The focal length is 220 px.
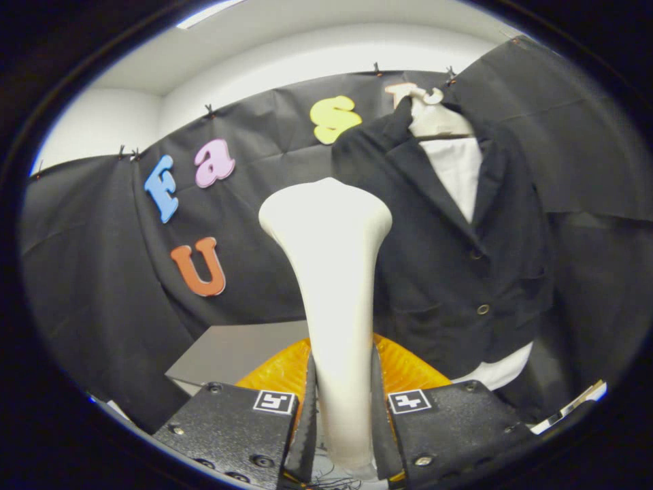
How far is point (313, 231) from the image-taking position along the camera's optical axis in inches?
5.10

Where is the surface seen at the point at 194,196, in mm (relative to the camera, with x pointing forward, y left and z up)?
(809, 585, 243)

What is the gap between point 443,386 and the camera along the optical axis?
0.06m

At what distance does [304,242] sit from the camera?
128 millimetres

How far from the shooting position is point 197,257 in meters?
0.88

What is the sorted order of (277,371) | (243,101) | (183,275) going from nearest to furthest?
(277,371)
(243,101)
(183,275)

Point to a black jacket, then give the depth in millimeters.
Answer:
(450, 258), 307 millimeters

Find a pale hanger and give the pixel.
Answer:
(433, 112)

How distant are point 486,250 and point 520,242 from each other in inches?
3.51

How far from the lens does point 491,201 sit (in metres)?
0.29

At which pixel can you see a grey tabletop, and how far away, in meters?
(232, 354), 0.473 meters

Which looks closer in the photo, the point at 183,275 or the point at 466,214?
the point at 466,214

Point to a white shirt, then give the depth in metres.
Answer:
(460, 173), 0.301 metres

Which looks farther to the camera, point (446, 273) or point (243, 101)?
point (243, 101)

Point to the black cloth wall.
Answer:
(103, 272)

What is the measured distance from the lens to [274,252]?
847 millimetres

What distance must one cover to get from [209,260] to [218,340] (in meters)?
0.45

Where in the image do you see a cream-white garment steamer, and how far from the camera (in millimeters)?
[335,272], 121 millimeters

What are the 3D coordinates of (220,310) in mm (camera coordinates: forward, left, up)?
(929, 525, -358)

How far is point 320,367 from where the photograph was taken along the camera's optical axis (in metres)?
0.10

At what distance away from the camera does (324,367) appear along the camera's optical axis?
98 millimetres

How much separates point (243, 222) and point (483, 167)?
0.81 meters

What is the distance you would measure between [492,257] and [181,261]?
1153 mm
